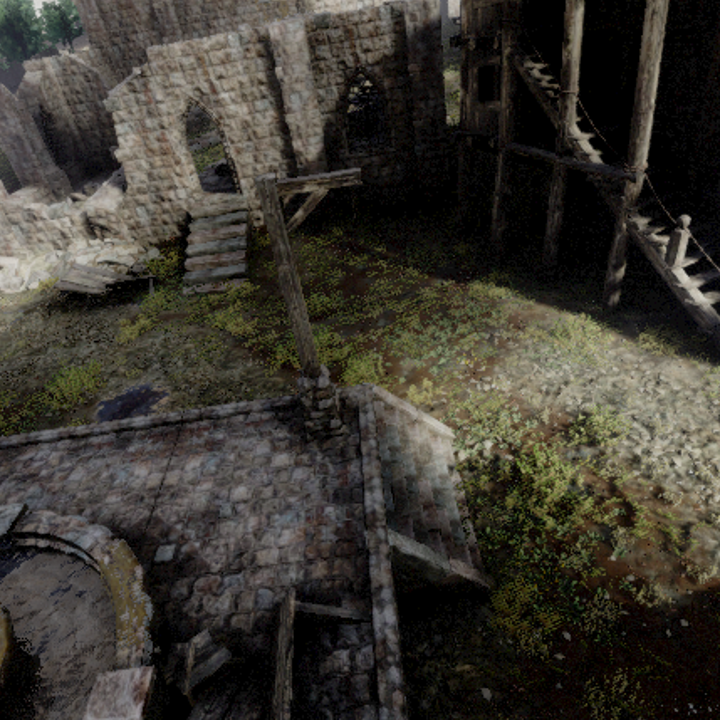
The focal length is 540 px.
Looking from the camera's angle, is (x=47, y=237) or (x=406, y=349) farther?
(x=47, y=237)

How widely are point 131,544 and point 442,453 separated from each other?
6.03m

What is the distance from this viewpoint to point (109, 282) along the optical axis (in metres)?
20.3

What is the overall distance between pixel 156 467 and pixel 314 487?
3223mm

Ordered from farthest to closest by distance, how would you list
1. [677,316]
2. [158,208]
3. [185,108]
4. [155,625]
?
[158,208], [185,108], [677,316], [155,625]

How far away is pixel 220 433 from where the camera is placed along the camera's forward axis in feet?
35.2

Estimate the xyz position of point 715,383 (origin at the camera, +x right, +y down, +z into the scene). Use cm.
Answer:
(798, 52, 1203)

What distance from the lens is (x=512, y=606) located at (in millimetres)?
8381

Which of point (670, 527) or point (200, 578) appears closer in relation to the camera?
point (200, 578)

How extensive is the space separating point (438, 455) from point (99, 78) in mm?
29648

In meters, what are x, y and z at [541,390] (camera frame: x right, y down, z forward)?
(4.30, 0.71, 12.73)

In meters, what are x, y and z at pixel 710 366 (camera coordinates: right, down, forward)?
(8.17, 0.15, 12.49)

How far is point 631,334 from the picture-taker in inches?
551

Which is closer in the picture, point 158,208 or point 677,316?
point 677,316

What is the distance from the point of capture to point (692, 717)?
23.1 feet

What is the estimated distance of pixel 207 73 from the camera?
20.5m

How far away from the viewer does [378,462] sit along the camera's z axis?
9.32m

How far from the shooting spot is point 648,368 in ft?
42.0

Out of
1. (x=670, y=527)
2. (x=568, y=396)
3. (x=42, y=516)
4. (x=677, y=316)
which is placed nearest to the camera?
(x=42, y=516)

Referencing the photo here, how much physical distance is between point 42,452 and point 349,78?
56.5ft

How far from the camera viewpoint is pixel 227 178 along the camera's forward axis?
26073 millimetres

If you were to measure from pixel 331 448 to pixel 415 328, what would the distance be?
6.67 meters

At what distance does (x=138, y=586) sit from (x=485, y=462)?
6835 mm
